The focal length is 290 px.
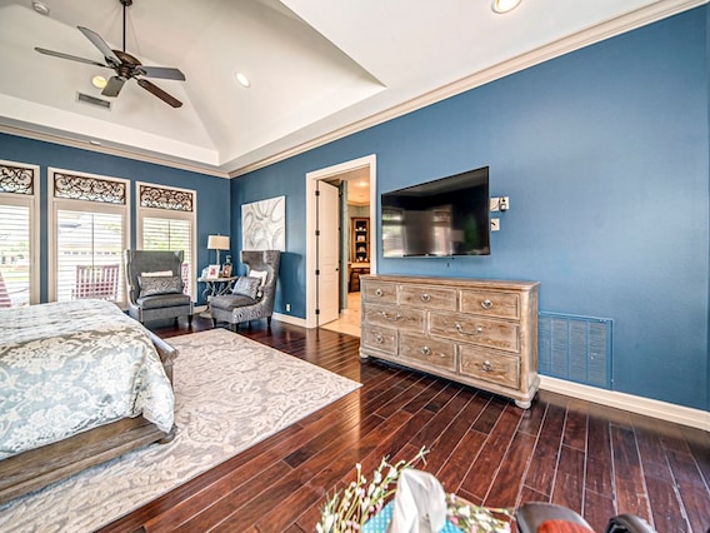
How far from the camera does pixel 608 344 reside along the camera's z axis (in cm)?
220

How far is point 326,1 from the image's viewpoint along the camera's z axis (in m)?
2.04

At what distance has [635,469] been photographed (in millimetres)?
1537

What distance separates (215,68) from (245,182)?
219 cm

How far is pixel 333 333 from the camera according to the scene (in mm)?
4325

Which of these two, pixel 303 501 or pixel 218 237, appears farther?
pixel 218 237

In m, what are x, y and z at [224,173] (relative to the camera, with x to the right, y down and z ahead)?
(-2.77, -1.99, 6.24)

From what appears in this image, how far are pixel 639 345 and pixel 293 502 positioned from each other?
8.35ft

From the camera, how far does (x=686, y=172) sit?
1922 mm

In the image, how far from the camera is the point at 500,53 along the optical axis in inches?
96.8

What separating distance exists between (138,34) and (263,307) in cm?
392

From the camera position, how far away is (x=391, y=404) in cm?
226

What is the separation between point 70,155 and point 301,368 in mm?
5033

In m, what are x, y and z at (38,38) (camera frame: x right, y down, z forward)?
(-3.84, -2.77, 3.61)

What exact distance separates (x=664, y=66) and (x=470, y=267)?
1959 mm

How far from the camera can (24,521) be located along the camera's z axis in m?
1.32

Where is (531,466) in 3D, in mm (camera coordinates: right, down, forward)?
(980, 1102, 1579)

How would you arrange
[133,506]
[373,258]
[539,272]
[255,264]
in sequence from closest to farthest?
[133,506] → [539,272] → [373,258] → [255,264]

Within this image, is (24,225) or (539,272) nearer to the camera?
(539,272)

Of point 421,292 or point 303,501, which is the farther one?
point 421,292

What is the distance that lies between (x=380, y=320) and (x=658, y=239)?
7.50ft

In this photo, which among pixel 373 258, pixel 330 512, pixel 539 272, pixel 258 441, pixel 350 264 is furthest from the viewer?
pixel 350 264

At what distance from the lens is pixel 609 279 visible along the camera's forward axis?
2197 mm
